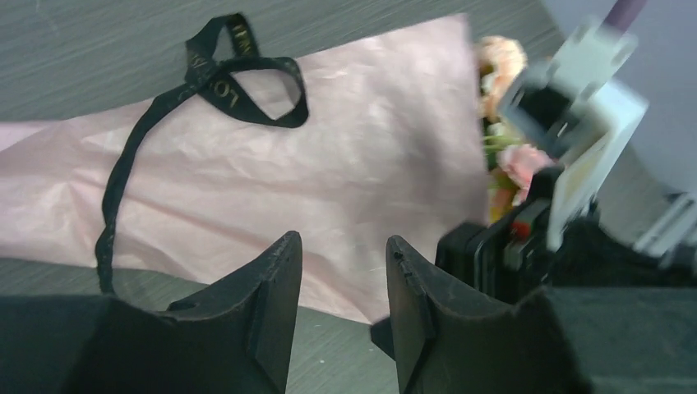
> Is the fingertip distance to the black ribbon at pixel <209, 81> shorter than 9 cm? Yes or no?
no
